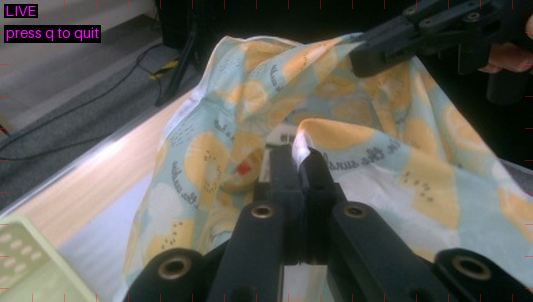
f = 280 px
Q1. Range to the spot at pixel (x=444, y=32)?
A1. 16.6 centimetres.

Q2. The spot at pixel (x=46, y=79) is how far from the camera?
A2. 144.3 centimetres.

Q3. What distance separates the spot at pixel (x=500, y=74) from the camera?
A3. 20.0 centimetres.

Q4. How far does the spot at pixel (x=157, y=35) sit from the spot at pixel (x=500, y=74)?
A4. 195.9 centimetres.

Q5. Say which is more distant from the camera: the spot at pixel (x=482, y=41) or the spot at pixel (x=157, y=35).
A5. The spot at pixel (x=157, y=35).

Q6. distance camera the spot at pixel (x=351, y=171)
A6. 12.6 centimetres.

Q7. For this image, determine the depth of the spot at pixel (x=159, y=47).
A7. 171.0 centimetres.

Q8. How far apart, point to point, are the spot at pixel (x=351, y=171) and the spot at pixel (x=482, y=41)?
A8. 12.7 centimetres.

